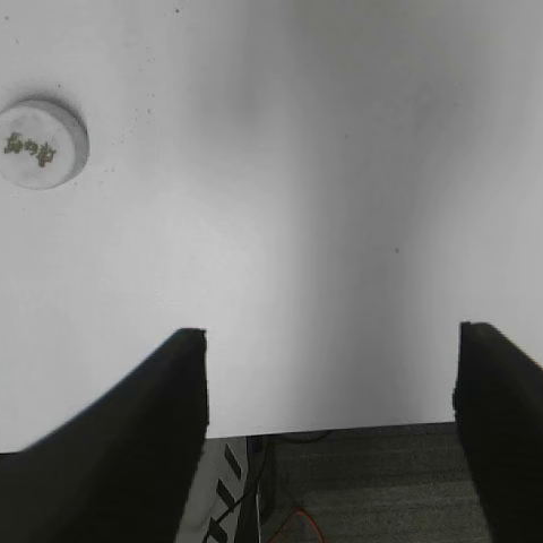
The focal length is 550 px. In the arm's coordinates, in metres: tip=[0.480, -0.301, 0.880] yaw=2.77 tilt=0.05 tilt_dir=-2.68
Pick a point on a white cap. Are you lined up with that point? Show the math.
White cap: pixel (37, 144)
Where the gripper would land: (319, 216)
Gap right in the image ≈ -0.094 m
Gap up in the image ≈ 0.032 m
Image right, in the arm's axes = (cos(yaw), sin(yaw)) = (cos(2.77), sin(2.77)) = (-0.932, 0.363)
Image up, in the arm's axes = (-sin(yaw), cos(yaw)) = (-0.363, -0.932)
Move = gap right * image right + gap up * image up = -0.094 * (-0.932, 0.363) + 0.032 * (-0.363, -0.932) = (0.076, -0.064) m
Goal = tip + move = (0.480, -0.301) + (0.076, -0.064) = (0.556, -0.365) m
Distance to move = sqrt(0.076^2 + (-0.064)^2) = 0.099 m
Lined up (within 0.02 m)? 0.099 >= 0.02, so no
